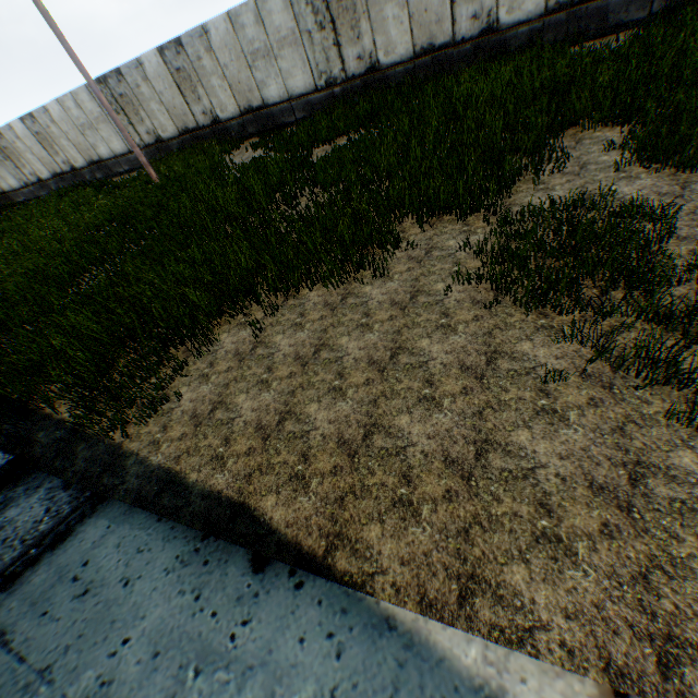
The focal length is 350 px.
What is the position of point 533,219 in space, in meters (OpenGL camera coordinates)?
(2.56, 1.79, -4.84)

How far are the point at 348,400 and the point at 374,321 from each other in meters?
1.21

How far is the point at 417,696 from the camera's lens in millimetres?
1922

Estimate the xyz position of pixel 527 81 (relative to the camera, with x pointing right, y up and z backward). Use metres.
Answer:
(3.81, 5.72, -7.46)

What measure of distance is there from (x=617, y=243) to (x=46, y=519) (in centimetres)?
691

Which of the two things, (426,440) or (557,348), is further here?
(557,348)

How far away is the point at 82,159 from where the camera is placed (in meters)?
19.2

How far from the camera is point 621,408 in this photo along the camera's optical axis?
2.76 metres

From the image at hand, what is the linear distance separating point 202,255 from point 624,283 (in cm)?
678

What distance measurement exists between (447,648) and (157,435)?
361cm

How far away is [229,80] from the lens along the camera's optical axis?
13.6 m

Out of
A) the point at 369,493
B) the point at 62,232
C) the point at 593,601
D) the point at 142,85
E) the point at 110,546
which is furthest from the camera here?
the point at 142,85

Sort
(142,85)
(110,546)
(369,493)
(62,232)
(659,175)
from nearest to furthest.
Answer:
(369,493) < (110,546) < (659,175) < (62,232) < (142,85)

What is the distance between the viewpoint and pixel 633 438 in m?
2.58

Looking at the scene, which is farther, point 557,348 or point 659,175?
point 659,175

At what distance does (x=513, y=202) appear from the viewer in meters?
5.30

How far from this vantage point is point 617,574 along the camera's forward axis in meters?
2.10

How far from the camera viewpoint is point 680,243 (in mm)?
3738

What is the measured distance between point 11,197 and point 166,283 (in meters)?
28.3

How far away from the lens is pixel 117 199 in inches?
499

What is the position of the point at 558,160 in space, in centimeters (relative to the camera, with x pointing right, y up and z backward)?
(318, 285, -529)

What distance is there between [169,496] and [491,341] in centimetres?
361

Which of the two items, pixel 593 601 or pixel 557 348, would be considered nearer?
pixel 593 601
